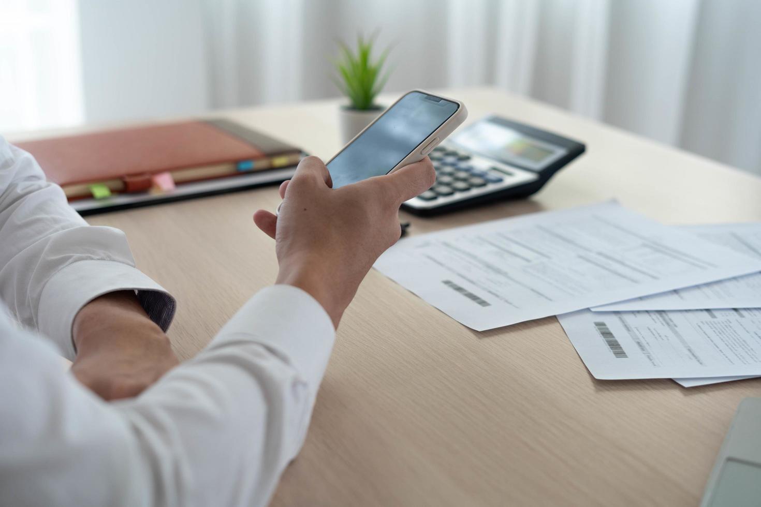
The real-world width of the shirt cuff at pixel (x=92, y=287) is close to 7.5 cm.
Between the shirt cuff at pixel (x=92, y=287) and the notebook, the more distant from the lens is the notebook.
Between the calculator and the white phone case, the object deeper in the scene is the calculator.
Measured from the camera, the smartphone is 74.9 cm away.
